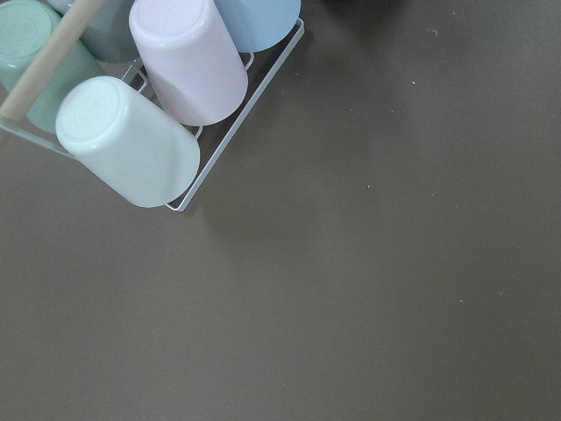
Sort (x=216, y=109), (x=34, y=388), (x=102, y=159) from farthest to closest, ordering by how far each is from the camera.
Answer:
(x=34, y=388)
(x=216, y=109)
(x=102, y=159)

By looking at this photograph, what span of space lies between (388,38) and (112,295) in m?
0.379

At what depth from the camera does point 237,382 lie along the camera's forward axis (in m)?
0.391

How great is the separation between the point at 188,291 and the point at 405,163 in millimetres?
246

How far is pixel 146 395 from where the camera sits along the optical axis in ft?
1.316

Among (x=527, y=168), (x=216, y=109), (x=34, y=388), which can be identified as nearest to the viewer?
(x=216, y=109)

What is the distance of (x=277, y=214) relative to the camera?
1.319 ft

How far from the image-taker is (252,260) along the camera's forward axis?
401mm

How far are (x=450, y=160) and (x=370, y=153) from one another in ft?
0.247

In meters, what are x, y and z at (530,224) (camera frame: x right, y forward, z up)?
(0.228, 0.371, -0.010)

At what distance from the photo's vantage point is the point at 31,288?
42.8 cm

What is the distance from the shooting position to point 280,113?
1.350 ft

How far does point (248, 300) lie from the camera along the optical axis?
39.8 cm

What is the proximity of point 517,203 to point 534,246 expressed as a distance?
1.62 inches

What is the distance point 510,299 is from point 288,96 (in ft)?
0.927

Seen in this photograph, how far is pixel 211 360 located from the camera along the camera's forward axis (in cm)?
39.6

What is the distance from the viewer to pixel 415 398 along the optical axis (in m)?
0.367

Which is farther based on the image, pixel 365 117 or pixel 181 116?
pixel 365 117

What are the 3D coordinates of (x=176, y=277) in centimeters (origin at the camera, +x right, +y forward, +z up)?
(-10.5, 40.9, -6.5)

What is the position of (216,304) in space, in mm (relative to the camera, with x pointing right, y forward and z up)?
(-64, 401, -90)

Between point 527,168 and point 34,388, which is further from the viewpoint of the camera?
point 34,388

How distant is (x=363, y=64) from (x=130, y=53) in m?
0.218

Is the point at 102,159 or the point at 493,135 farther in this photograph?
the point at 493,135
